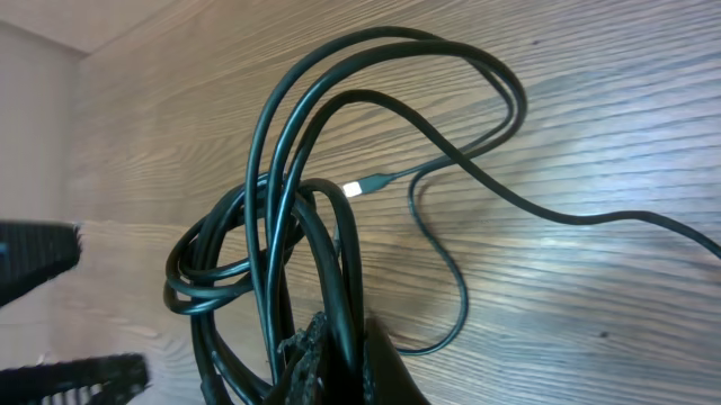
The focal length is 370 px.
Do you think point x=258, y=98 or point x=640, y=147 is closer to the camera? Tell me briefly. Of point x=258, y=98 and point x=640, y=147, the camera is closer to point x=640, y=147.
I need the actual distance from point x=119, y=208 to point x=69, y=140, not the on-screen one. Tell me briefly. The segment joining point x=119, y=208 and point x=69, y=140 has a length of 33.8 centimetres.
how far away is point x=119, y=208 from the camera in this shot
Tell me briefly. The distance from the camera to point x=119, y=208 is 66.3 centimetres.
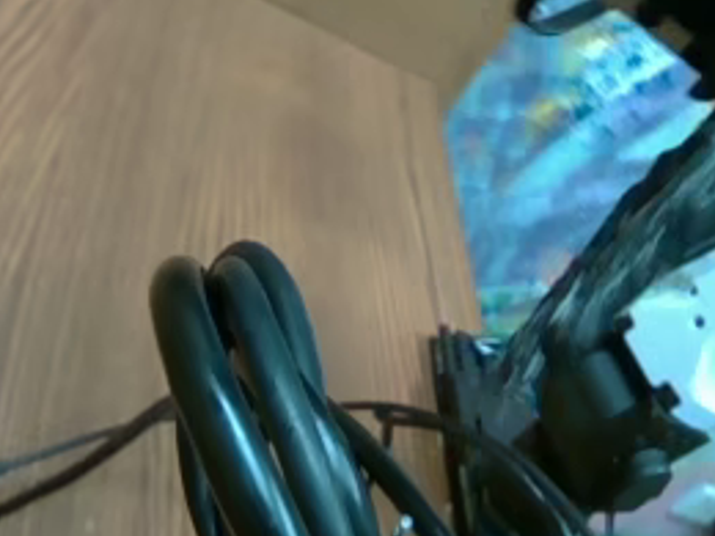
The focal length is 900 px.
Do you think point x=389, y=81 or point x=677, y=493 is closer to the camera? Tell me briefly. Of point x=389, y=81 and point x=677, y=493, the camera is closer to point x=389, y=81.
I need the actual distance from point x=677, y=493 to point x=389, y=81, not the on-screen one. Tell me briefly. The segment joining point x=677, y=493 and point x=389, y=81 has a length of 103.4 centimetres.
how far away is point x=488, y=248 from the camera in this shot
Tell me briefly. The distance from the camera to point x=488, y=248 is 119.0 centimetres.
